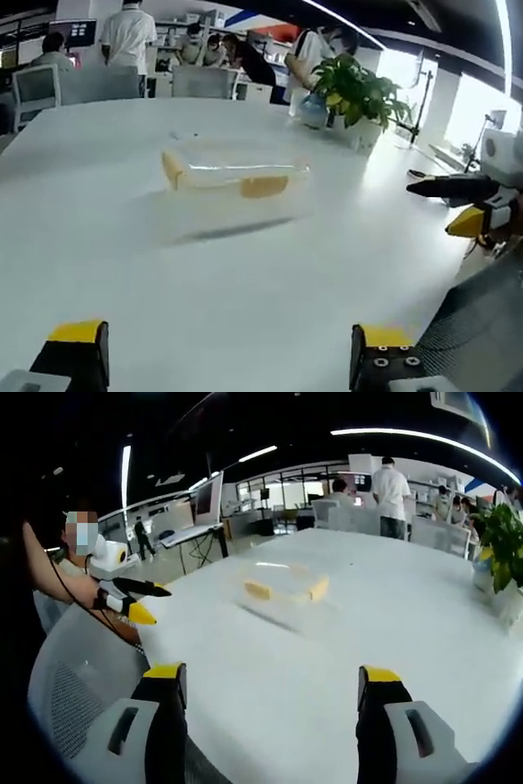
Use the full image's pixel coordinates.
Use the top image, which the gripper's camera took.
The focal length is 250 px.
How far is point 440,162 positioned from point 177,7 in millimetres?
5720

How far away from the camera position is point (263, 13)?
4522mm

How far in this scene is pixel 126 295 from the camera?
0.181m

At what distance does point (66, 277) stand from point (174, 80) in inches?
72.88

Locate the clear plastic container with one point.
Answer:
(234, 182)

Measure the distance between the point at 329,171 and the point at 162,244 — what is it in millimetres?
421

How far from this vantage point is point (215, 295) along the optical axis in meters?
0.208

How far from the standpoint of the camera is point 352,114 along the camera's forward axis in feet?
2.541

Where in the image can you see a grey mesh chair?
(517, 331)

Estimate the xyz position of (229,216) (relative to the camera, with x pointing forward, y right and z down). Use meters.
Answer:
(0.319, -0.042, 0.026)

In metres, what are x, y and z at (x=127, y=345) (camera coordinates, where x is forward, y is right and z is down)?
(0.142, -0.099, 0.113)

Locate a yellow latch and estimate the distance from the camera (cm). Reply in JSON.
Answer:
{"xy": [172, 169], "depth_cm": 25.3}

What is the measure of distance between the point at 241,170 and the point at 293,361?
0.192 metres

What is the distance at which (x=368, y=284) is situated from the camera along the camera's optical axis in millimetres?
261

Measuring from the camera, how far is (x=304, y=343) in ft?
0.598

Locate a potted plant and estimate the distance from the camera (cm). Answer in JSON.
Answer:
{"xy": [360, 98], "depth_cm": 75.6}

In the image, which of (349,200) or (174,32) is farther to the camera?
(174,32)

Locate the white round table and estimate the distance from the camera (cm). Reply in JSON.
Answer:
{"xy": [214, 284], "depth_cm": 21.8}

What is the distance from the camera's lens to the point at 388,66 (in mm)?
4614

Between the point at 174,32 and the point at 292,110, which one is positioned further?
the point at 174,32

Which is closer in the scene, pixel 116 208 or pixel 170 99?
pixel 116 208

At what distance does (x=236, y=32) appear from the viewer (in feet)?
15.748
